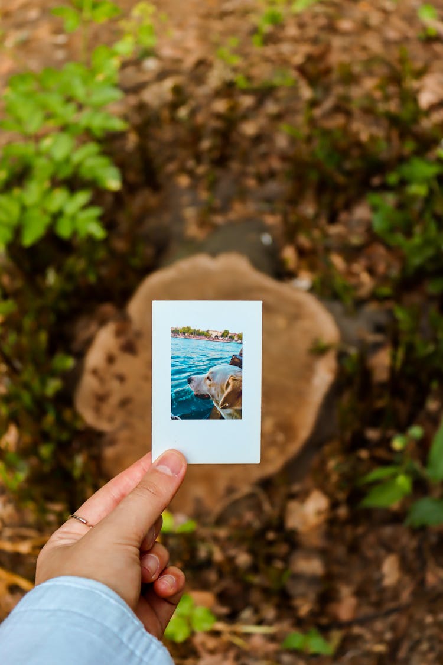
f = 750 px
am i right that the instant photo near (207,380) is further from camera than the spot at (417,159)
no
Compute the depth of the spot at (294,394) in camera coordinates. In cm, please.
57.3
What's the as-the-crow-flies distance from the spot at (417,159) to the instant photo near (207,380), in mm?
325
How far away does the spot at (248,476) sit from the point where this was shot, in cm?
57.7
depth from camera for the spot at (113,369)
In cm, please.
58.4
